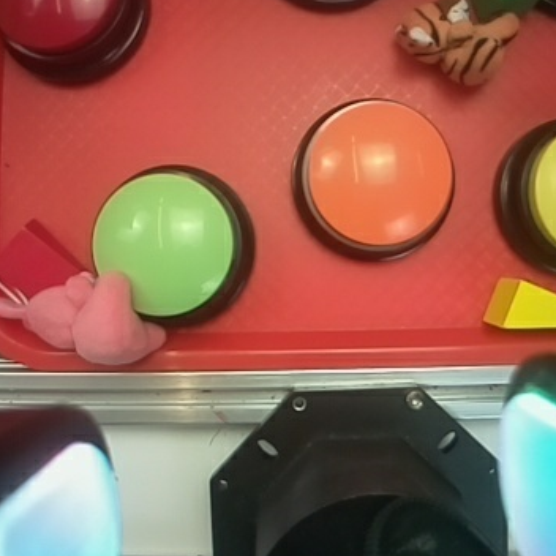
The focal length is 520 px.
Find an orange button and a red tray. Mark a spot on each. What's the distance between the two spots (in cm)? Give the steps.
Orange button: at (375, 174), depth ≈ 26.8 cm
Red tray: at (229, 71), depth ≈ 29.6 cm
Difference in the image plane ≈ 10.2 cm
Depth difference = 29.6 - 26.8 = 2.8 cm
Straight-line distance = √(difference in the image plane² + depth difference²) = √(10.2² + 2.8²) = 10.6 cm
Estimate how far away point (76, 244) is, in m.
0.296
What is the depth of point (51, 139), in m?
0.296
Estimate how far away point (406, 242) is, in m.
0.275
